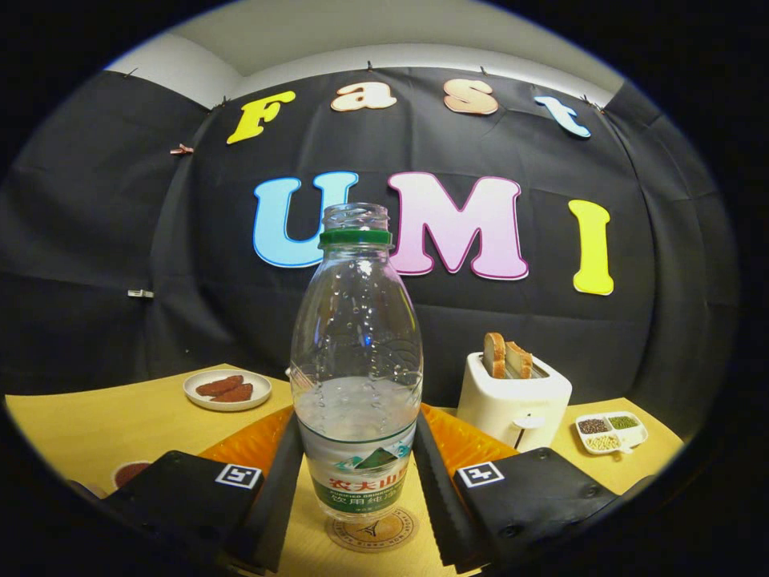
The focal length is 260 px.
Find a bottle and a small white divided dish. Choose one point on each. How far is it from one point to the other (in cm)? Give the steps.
Bottle: pixel (355, 359), depth ≈ 9.6 cm
Small white divided dish: pixel (205, 377), depth ≈ 51.6 cm
Difference in the image plane ≈ 40.9 cm
Depth difference = 51.6 - 9.6 = 42.0 cm
Total distance = √(difference in the image plane² + depth difference²) = √(40.9² + 42.0²) = 58.6 cm
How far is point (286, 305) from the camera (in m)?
0.685
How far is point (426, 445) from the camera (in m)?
0.093
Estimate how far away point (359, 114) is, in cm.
65.7
